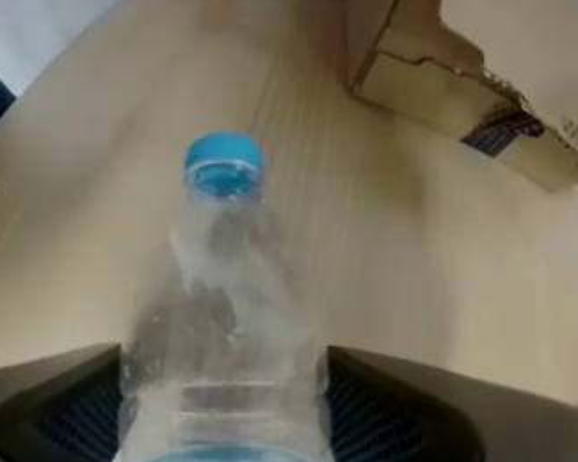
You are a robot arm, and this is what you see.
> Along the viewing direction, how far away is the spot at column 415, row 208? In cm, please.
25.8 cm
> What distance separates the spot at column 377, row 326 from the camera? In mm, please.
206 mm
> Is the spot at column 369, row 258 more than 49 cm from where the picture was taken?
no
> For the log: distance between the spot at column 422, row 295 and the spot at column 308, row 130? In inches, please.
7.2 in
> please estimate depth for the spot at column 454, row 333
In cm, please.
22.3 cm
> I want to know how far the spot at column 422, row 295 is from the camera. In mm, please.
227 mm
